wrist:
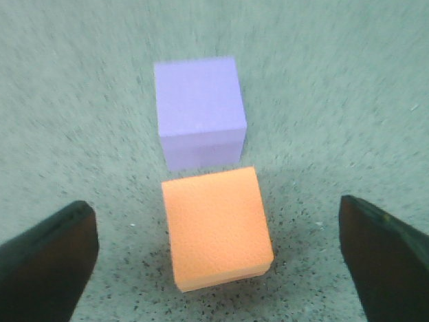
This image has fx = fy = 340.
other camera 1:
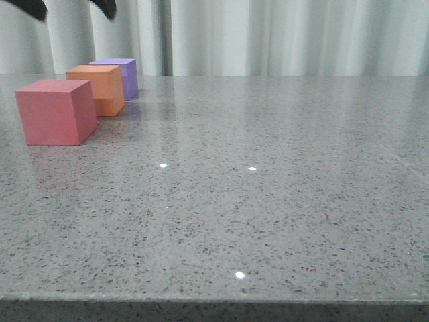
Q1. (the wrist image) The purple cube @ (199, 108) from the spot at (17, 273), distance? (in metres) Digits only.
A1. 0.155

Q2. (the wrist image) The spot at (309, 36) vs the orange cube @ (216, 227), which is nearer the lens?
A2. orange cube @ (216, 227)

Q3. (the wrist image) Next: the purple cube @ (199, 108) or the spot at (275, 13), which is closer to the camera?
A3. purple cube @ (199, 108)

